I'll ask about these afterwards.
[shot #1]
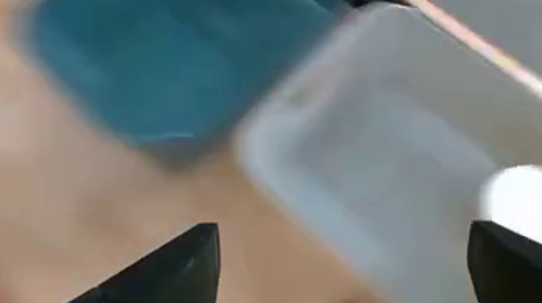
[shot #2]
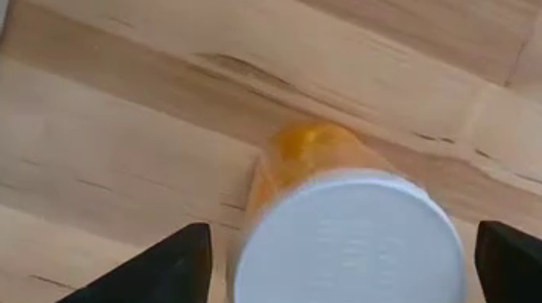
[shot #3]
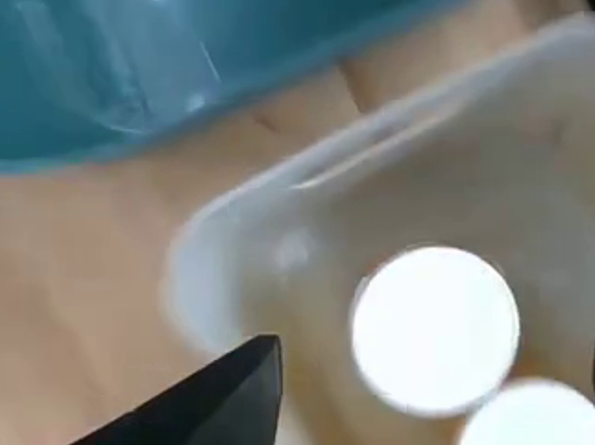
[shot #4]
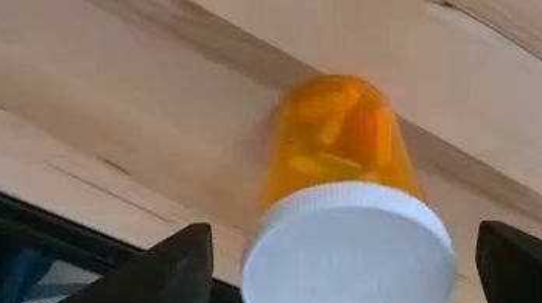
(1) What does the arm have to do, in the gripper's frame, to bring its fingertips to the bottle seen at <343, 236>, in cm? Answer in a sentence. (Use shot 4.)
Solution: Travel 0.2 centimeters to the left, 0.4 centimeters up and 0.4 centimeters back.
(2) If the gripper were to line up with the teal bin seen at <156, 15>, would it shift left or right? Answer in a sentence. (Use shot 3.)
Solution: I'm going with left.
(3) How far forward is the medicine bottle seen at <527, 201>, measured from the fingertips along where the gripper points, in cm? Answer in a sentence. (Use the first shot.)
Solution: I'd say 15.3 centimeters.
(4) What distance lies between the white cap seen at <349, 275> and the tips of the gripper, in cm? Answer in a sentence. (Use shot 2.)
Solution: I'd put it at 1.8 centimeters.
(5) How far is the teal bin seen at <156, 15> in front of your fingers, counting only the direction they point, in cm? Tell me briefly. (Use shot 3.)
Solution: 13.5 centimeters more.
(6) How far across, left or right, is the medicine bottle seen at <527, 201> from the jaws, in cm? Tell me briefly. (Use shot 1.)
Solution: Roughly 11.2 centimeters to the right.
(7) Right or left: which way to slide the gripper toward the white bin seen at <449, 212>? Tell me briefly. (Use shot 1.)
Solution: Right, as far as I can tell.
